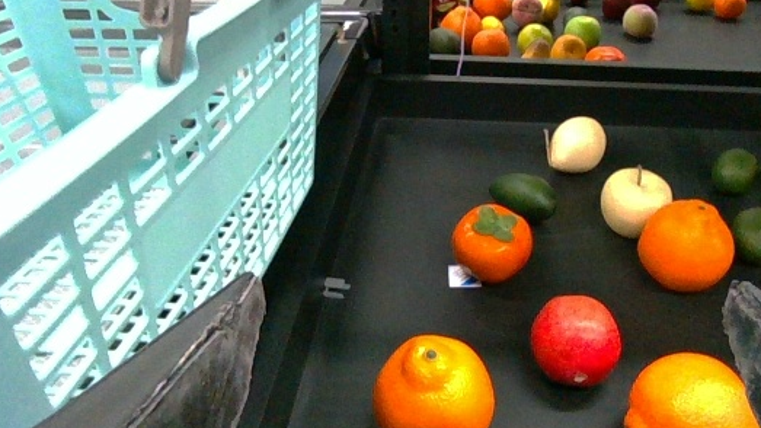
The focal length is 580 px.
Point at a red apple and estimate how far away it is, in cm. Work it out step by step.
Location: (574, 335)
Edge pixels: (576, 296), (576, 386)
Size in pixels = 386 - 296 = 90 px
Physical size: about 8.0 cm
Distance = focal length * physical size / size in pixels = 580 * 8.0 / 90 = 51.6 cm
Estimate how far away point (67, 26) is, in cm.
46.6
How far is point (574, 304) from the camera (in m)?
0.54
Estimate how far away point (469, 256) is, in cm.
62.5
